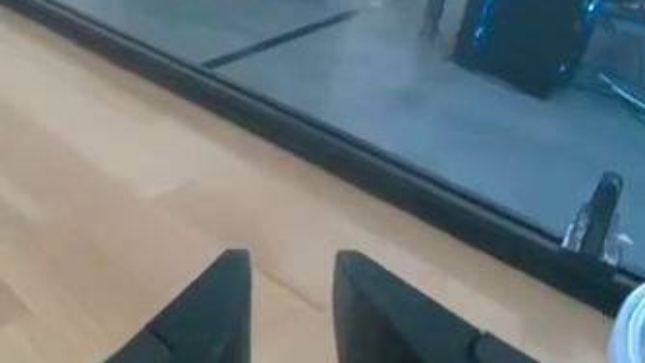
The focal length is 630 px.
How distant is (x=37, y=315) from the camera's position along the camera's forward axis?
10.12 inches

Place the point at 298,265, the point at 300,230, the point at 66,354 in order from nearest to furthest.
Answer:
the point at 66,354
the point at 298,265
the point at 300,230

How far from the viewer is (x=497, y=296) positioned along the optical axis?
32.0 cm

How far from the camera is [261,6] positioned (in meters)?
3.308

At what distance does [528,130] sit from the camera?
8.021 feet

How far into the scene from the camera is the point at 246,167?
1.261 ft

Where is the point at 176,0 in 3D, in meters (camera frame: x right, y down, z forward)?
(-0.775, -0.955, 3.232)

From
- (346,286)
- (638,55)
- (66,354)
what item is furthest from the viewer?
(638,55)

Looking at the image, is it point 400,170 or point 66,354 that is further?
point 400,170

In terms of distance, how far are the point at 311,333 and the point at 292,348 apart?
0.013 m

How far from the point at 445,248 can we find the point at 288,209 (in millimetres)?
86

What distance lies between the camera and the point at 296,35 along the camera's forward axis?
301.9 cm

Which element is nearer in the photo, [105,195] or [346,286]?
[346,286]

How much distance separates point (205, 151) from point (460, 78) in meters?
2.535

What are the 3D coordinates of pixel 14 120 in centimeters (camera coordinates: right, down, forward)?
(-20.4, -4.0, 38.9)

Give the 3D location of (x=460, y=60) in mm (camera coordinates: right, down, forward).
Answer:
(622, -559, 3019)

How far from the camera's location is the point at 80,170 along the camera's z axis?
0.353 metres

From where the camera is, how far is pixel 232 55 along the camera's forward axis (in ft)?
8.891

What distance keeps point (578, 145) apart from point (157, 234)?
90.43 inches

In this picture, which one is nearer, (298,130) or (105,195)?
(105,195)

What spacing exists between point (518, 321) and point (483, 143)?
2060 millimetres

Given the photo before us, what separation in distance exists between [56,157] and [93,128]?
4.1 centimetres

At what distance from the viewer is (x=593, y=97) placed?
2800 mm
